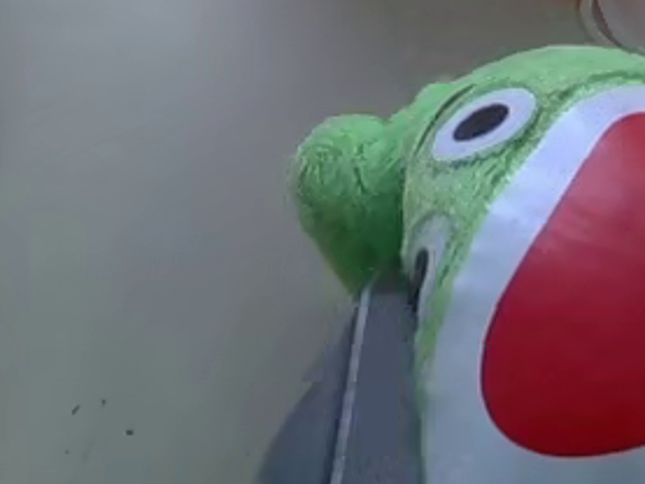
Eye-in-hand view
[request] Camera distance of pixel <422, 317>?
[reply] Maybe 7.8 cm.
[request] Depth of pixel <497, 333> from the viewer?
[reply] Estimated at 7.0 cm.
[request] Tell me whether pixel <71, 394> is closer to the camera than pixel <499, 268>.
[reply] Nope.
[request] Is pixel <129, 387> out past 7 cm from the camera?
[reply] Yep.
